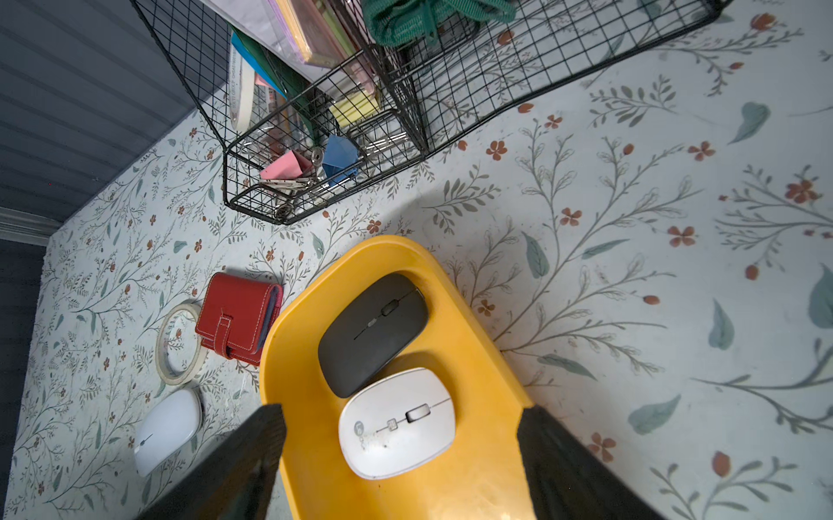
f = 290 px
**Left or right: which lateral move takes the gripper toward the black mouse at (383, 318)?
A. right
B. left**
B. left

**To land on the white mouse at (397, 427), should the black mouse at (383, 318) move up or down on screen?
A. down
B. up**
A. down

